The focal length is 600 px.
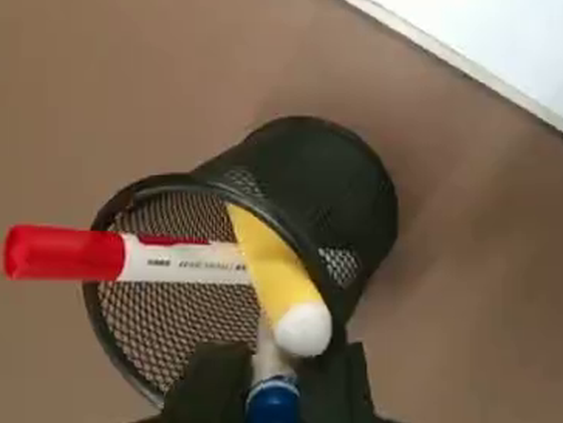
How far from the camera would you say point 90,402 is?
1.216 feet

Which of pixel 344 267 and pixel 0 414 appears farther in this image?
pixel 0 414

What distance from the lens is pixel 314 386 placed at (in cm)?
12.8

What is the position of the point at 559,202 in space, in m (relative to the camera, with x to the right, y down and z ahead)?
(0.108, -0.004, 0.226)

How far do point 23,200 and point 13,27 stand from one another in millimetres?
92

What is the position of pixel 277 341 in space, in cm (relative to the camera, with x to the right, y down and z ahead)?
(-0.1, 3.3, 15.4)

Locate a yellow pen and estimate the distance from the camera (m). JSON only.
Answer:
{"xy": [280, 281], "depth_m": 0.166}

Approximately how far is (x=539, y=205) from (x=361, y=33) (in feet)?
0.319

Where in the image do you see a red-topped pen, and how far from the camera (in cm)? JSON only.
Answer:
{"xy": [64, 253], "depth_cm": 17.2}

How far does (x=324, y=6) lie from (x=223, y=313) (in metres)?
0.129

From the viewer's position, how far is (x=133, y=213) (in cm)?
19.9

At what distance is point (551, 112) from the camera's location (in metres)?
0.213

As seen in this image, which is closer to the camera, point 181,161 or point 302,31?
point 302,31

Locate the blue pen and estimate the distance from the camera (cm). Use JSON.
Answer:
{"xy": [271, 411], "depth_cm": 13.0}

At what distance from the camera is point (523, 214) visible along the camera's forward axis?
23.2 cm

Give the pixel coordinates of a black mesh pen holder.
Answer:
[320, 182]

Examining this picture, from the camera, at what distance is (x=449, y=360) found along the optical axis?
0.879 feet

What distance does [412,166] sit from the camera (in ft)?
0.798

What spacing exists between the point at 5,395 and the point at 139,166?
0.207m

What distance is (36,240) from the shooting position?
169mm

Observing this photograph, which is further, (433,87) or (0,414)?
(0,414)
